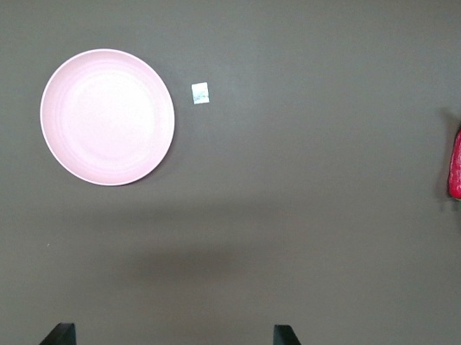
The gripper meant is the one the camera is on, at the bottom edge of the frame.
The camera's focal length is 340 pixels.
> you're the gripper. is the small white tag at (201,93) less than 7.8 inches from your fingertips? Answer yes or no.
No
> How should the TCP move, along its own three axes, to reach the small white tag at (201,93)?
Right: 0.7 inches; up: 8.1 inches; forward: 14.7 inches
